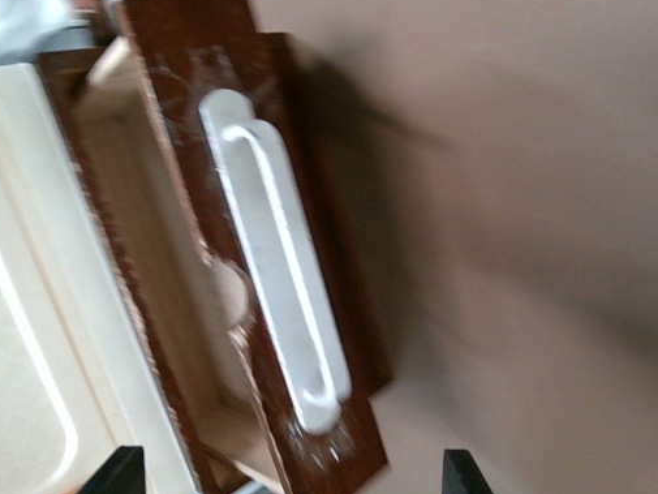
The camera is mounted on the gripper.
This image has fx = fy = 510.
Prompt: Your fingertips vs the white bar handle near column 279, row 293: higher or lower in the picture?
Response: lower

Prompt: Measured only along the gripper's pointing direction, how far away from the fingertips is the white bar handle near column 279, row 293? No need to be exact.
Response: 13 centimetres

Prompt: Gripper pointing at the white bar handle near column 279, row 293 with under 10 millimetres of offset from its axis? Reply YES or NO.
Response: NO

